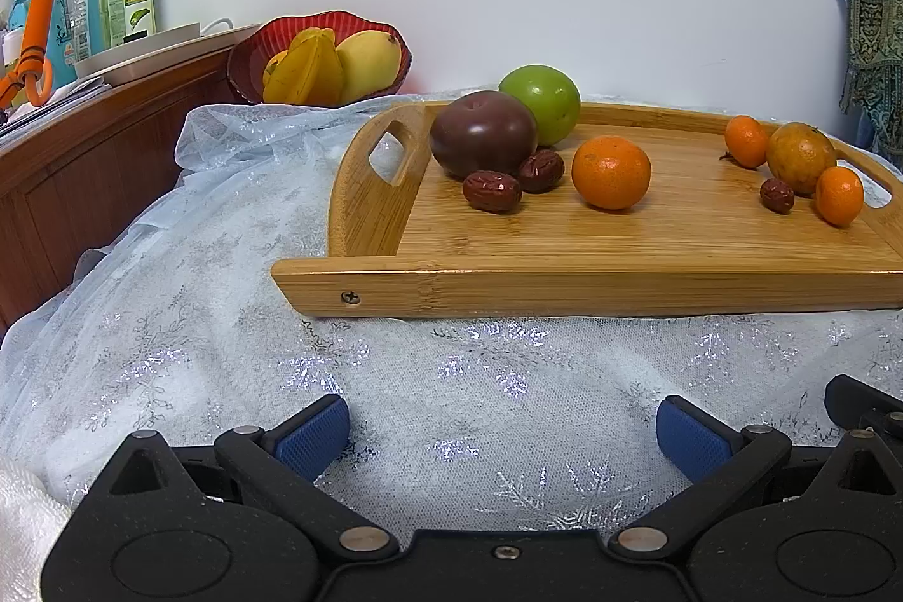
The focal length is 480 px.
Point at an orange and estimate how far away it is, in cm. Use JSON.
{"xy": [609, 166], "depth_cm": 23.2}
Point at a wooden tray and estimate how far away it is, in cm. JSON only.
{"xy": [693, 229], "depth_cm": 23.8}
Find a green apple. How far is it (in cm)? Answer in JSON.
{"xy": [541, 88], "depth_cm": 29.7}
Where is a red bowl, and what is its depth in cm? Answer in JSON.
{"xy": [245, 68], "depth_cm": 44.3}
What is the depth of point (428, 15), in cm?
58.5
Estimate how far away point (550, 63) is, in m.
0.63
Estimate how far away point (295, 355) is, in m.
0.17
